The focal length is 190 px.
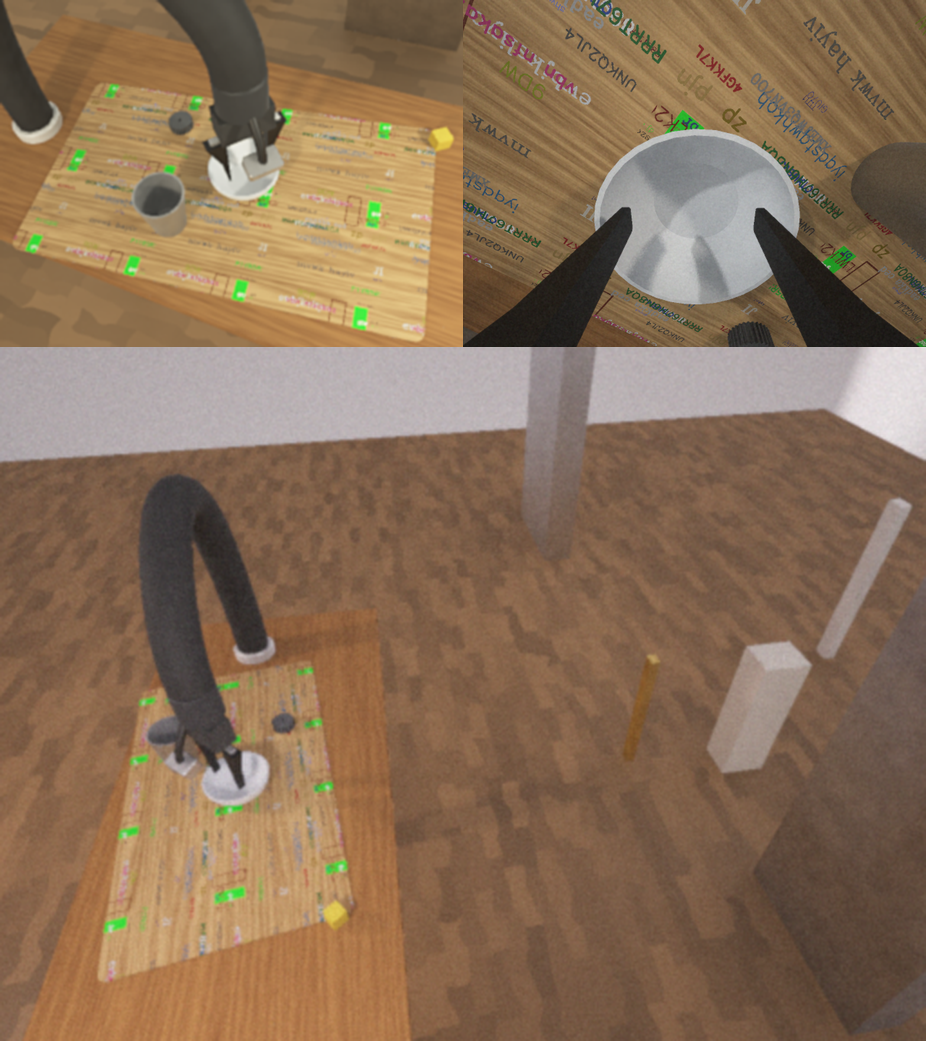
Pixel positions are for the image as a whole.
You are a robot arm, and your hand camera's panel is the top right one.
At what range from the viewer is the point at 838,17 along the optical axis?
0.107 m

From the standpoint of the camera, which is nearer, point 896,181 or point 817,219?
point 896,181

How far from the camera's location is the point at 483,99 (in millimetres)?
119

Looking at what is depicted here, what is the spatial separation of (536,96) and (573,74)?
0.029m

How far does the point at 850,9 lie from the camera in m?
0.106

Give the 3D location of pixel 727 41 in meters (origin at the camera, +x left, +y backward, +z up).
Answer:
(-0.020, -0.111, 0.078)

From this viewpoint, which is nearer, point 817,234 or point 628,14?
point 628,14

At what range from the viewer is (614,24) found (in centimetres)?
10.7

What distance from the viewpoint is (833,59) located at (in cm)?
11.4

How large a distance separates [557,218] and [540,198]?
19 millimetres

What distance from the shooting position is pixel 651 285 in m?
0.127

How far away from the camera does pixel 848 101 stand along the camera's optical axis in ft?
0.402

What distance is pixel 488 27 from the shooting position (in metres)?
0.107

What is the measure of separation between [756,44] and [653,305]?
233mm

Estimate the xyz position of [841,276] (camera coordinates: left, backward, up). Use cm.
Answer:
(-13.7, -17.3, -9.7)

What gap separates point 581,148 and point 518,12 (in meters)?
0.080

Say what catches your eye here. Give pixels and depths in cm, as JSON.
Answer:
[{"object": "bowl", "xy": [696, 214], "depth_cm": 14.5}, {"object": "gear", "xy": [750, 336], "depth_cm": 18.1}]
